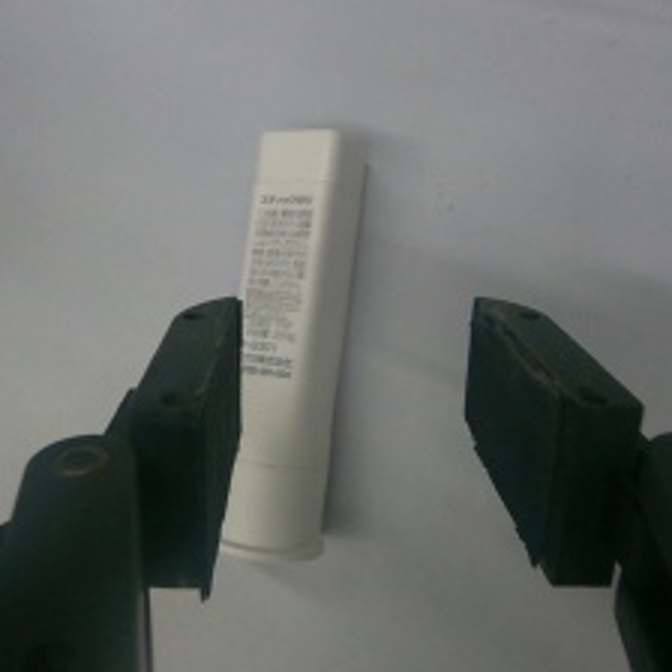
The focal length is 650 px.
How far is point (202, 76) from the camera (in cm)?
17.5
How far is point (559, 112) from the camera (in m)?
0.134
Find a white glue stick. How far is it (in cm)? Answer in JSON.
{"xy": [310, 172], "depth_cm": 15.0}
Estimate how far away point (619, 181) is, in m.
0.128
